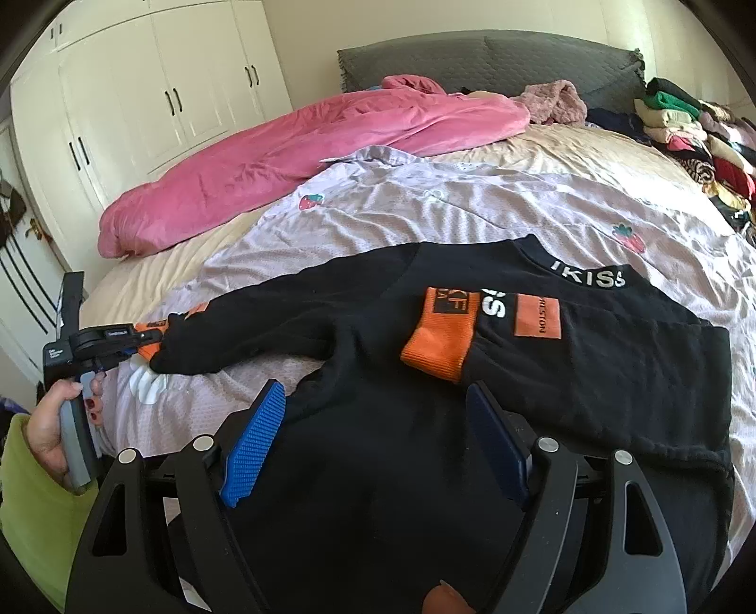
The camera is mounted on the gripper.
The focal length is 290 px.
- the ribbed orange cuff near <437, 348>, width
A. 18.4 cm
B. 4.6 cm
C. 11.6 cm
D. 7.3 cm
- B.
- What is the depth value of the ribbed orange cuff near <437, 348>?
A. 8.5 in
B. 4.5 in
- A.
